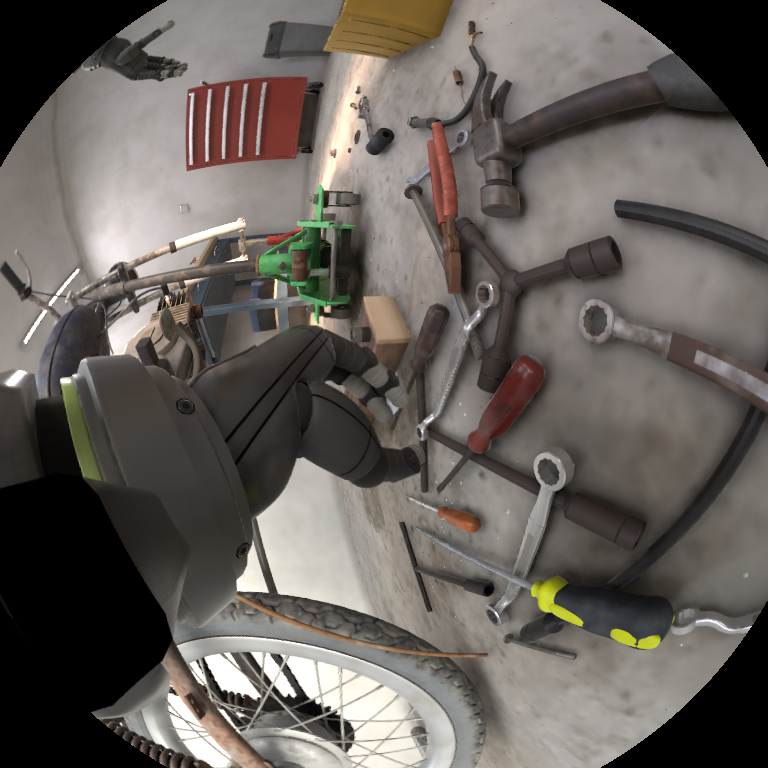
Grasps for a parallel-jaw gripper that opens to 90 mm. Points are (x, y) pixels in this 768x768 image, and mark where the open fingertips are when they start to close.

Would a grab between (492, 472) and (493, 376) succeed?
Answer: No

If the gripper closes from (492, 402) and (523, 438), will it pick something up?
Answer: Yes

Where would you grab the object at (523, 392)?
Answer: [[485, 404], [523, 447]]

